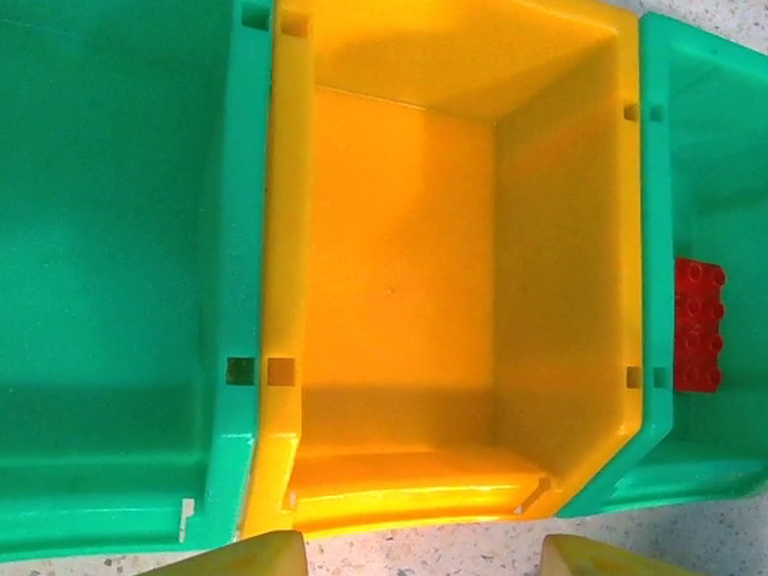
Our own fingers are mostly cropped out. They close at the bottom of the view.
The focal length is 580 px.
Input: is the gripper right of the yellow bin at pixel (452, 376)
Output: No.
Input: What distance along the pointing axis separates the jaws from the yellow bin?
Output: I'd say 0.146 meters.
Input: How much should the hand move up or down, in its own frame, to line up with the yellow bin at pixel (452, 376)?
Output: Move the gripper 0.047 meters down.
